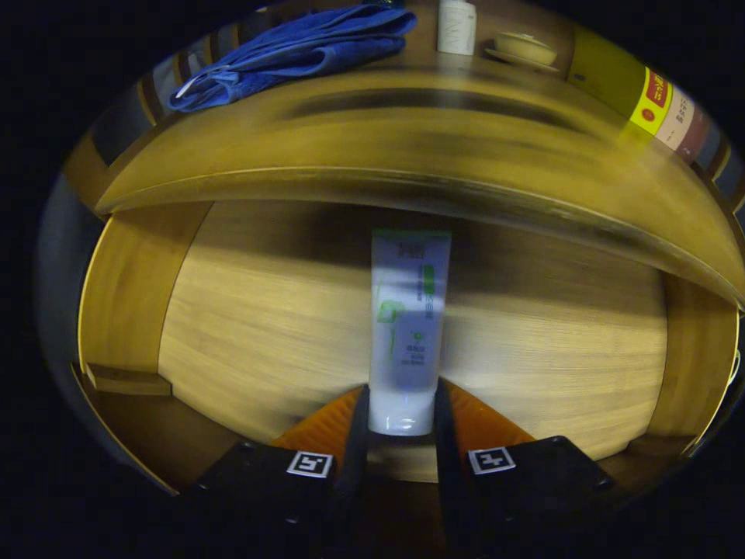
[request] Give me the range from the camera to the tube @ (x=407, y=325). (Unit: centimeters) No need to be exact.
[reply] 13 centimeters
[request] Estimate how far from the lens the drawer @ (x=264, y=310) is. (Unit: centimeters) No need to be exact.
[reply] 16 centimeters
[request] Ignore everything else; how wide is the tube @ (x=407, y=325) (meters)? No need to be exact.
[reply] 0.04 meters
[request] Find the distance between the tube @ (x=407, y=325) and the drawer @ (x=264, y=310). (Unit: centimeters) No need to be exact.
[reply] 10 centimeters
